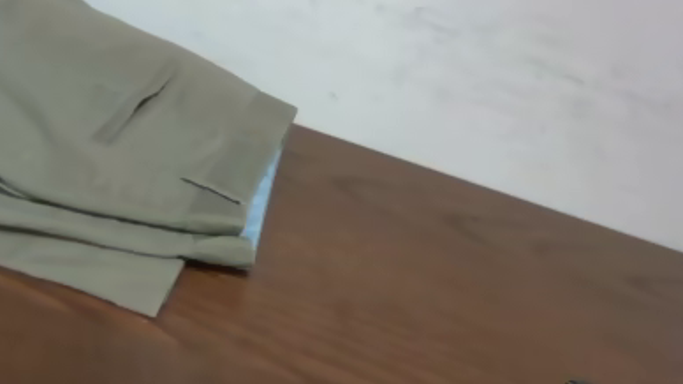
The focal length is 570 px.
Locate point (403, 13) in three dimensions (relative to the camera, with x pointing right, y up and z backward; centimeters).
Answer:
(5.6, 16.6, -54.6)

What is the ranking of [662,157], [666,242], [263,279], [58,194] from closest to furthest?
[58,194] → [263,279] → [662,157] → [666,242]

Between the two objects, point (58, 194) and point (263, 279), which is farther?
point (263, 279)

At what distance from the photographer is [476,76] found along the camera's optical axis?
1.893 feet

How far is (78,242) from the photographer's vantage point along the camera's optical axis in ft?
1.083

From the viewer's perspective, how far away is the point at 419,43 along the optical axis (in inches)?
22.02

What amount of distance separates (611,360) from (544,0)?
12.34 inches

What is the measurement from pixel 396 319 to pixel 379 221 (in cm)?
12.0

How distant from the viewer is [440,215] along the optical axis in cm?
54.8

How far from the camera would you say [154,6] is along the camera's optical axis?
54.0cm

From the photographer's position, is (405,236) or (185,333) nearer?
(185,333)

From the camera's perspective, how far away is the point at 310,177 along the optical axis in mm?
520

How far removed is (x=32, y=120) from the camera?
371 millimetres

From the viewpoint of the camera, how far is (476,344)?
0.405m

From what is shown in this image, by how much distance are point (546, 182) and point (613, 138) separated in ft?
0.248

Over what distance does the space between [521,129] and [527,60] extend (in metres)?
0.071

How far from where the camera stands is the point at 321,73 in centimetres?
57.4

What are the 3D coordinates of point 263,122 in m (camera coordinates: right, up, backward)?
(-0.065, 0.057, -0.466)

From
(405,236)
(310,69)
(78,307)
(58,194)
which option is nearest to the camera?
(78,307)

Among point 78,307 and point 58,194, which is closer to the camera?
point 78,307

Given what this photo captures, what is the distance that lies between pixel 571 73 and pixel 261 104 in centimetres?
30.4

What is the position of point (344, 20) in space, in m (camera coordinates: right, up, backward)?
(0.001, 0.161, -0.548)

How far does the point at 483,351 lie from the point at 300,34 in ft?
1.091
